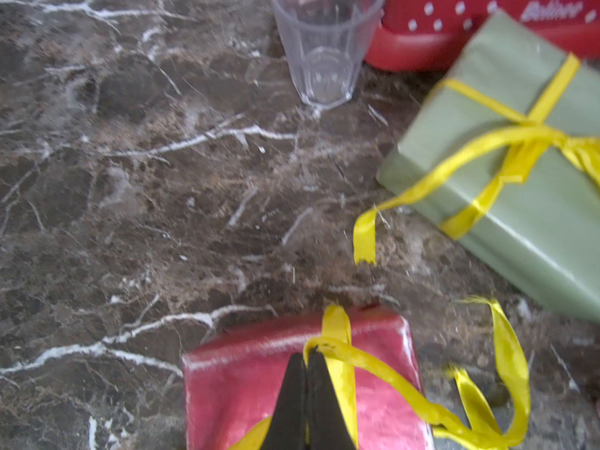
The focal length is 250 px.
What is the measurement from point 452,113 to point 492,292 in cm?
14.2

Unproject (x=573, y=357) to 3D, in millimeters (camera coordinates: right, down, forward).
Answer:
(215, 97, 193)

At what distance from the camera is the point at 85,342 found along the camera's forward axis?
0.743ft

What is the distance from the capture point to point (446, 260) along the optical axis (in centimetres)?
21.5

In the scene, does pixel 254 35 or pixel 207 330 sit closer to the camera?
pixel 207 330

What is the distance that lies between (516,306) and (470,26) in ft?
0.720

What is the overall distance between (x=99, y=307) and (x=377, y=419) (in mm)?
245

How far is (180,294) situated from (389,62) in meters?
0.276

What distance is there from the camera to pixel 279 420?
0.211ft

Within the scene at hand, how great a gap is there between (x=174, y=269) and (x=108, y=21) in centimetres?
29.0

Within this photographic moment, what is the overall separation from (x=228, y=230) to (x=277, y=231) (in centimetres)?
4.6

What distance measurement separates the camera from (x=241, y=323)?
0.718 feet

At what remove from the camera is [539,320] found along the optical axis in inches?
7.88

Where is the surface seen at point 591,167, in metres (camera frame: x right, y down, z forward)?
(0.177, -0.033, 0.149)

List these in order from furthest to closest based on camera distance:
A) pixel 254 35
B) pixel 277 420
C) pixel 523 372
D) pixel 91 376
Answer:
pixel 254 35 → pixel 91 376 → pixel 523 372 → pixel 277 420

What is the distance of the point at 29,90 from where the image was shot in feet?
0.942

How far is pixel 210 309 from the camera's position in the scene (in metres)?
0.223

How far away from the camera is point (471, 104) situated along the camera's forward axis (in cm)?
17.0

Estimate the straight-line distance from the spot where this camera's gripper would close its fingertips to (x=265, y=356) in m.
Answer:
0.052

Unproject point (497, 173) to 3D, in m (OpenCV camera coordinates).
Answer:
(0.126, -0.031, 0.157)

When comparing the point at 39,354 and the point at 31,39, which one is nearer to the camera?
the point at 39,354

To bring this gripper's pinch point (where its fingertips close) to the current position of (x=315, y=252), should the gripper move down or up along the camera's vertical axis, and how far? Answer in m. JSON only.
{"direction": "up", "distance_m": 0.027}

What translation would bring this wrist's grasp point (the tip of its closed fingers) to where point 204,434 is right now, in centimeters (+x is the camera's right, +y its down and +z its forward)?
(-5.3, 5.3, 3.9)

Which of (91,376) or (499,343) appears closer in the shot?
(499,343)

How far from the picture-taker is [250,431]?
5.21 inches

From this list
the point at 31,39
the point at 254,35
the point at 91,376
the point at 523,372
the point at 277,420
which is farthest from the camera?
the point at 31,39

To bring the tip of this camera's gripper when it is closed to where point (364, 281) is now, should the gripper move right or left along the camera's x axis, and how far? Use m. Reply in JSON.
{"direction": "right", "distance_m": 0.054}
